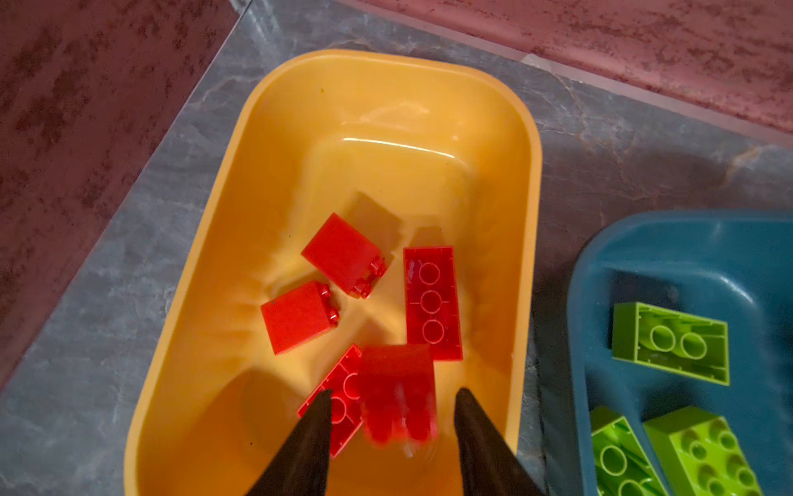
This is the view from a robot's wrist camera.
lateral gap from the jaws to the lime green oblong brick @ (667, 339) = right 15.8 cm
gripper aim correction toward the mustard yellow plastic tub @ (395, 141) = right 0.4 cm, then up 5.9 cm
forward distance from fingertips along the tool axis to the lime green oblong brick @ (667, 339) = 5.7 cm
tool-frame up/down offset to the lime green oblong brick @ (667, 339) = down 2.8 cm
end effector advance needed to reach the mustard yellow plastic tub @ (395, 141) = 15.9 cm
